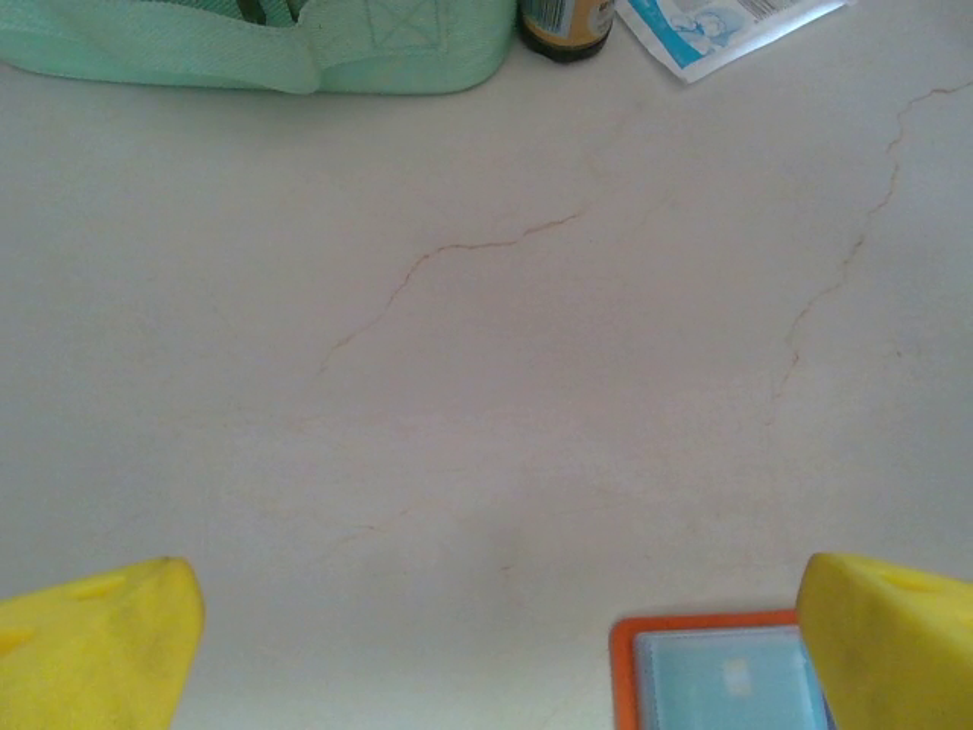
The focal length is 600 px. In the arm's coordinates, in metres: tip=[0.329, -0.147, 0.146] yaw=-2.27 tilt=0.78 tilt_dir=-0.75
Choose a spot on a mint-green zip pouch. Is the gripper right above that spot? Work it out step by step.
Mint-green zip pouch: pixel (370, 46)
Where the gripper would land: (479, 575)
Offset right in the picture ≈ -0.044 m
Offset up in the picture ≈ 0.200 m
Picture right, in the arm's axes = (cos(yaw), sin(yaw)) = (cos(-2.27), sin(-2.27)) = (-0.644, -0.765)
Picture up, in the arm's axes = (-sin(yaw), cos(yaw)) = (0.765, -0.644)
Move = offset right * picture right + offset up * picture up = -0.044 * (-0.644, -0.765) + 0.200 * (0.765, -0.644) = (0.181, -0.095) m
New position = tip + move = (0.329, -0.147) + (0.181, -0.095) = (0.510, -0.242) m
Length of the move = sqrt(0.181^2 + (-0.095)^2) = 0.204 m
Lined up (within 0.02 m)? 0.204 >= 0.02, so no
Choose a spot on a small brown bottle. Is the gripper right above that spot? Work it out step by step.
Small brown bottle: pixel (566, 31)
Where the gripper would land: (479, 575)
Offset right in the picture ≈ 0.038 m
Offset up in the picture ≈ 0.225 m
Picture right, in the arm's axes = (cos(yaw), sin(yaw)) = (cos(-2.27), sin(-2.27)) = (-0.644, -0.765)
Picture up, in the arm's axes = (-sin(yaw), cos(yaw)) = (0.765, -0.644)
Move = offset right * picture right + offset up * picture up = 0.038 * (-0.644, -0.765) + 0.225 * (0.765, -0.644) = (0.148, -0.174) m
New position = tip + move = (0.329, -0.147) + (0.148, -0.174) = (0.477, -0.321) m
Length of the move = sqrt(0.148^2 + (-0.174)^2) = 0.228 m
Lined up (within 0.02 m)? 0.228 >= 0.02, so no
